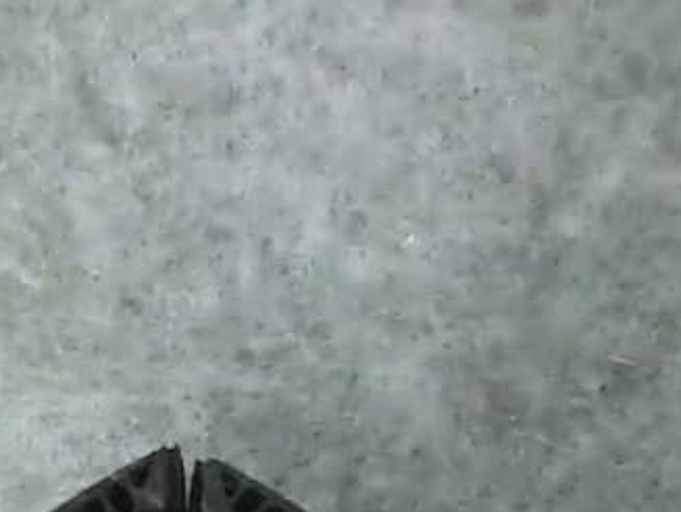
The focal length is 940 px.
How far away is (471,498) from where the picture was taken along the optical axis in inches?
5.53

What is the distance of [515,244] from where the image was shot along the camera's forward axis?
0.489ft

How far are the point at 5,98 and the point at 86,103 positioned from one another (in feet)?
0.041

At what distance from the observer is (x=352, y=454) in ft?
0.457

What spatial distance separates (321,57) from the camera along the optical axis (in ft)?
0.496

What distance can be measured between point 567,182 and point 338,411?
5.0 centimetres

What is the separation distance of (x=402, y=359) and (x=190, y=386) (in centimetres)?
3.2

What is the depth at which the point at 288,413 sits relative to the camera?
5.49 inches

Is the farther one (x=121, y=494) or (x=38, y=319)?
(x=38, y=319)

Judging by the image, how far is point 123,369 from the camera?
0.452ft

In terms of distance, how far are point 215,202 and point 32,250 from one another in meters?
0.029

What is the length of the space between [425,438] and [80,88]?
0.246 feet

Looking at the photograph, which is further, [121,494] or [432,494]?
[432,494]

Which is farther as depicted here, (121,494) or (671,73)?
(671,73)

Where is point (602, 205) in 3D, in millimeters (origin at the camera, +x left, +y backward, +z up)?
(-40, -152, 8)

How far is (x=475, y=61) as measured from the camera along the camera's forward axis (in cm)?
15.4

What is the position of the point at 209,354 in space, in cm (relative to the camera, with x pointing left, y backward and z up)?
(1.9, -14.0, -1.5)

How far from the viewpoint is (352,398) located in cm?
14.1

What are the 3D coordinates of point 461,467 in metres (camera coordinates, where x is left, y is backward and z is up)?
(-0.018, -0.141, -0.031)

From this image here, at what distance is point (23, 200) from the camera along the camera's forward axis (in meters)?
0.141

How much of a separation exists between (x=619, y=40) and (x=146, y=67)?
0.243 ft
